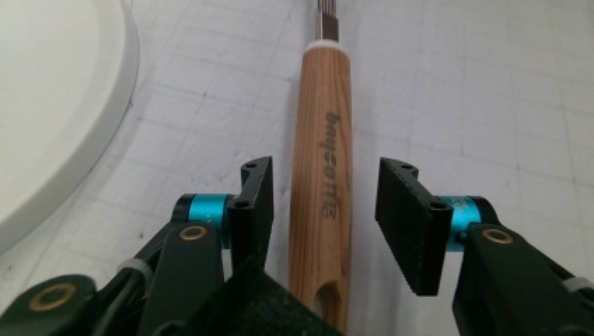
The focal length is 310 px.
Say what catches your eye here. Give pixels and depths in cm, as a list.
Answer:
- wooden handle (322, 133): 11.1 cm

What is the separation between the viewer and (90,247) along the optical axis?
0.368 ft

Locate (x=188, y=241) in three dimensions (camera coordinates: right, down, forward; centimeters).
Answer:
(-2.3, 1.5, 6.4)

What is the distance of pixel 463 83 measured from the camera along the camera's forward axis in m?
0.15

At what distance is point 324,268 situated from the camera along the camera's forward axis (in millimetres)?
83

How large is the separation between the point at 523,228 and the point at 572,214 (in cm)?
2.3

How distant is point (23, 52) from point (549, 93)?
0.822 ft

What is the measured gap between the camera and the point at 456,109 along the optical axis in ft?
0.47

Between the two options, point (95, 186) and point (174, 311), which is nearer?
point (174, 311)

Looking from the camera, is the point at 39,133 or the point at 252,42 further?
the point at 252,42

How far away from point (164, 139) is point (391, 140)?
0.10m

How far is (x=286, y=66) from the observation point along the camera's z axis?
5.95 inches

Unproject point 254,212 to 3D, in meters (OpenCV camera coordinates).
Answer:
(-0.010, 0.010, 0.071)

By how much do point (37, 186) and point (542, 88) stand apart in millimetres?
228

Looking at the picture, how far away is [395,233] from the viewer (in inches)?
3.38

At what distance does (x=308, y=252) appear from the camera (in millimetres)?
94

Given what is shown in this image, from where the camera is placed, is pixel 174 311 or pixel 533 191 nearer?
pixel 174 311

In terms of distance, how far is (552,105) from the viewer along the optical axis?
14.8cm
